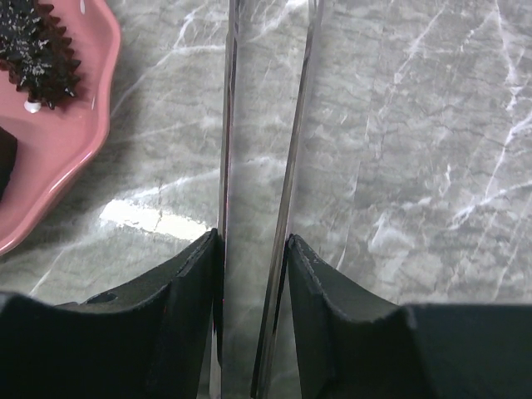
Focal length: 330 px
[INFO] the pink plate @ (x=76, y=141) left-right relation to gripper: left
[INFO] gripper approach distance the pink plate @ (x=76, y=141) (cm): 3.2
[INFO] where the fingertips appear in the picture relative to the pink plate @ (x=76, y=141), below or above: below
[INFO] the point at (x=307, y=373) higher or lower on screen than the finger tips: lower
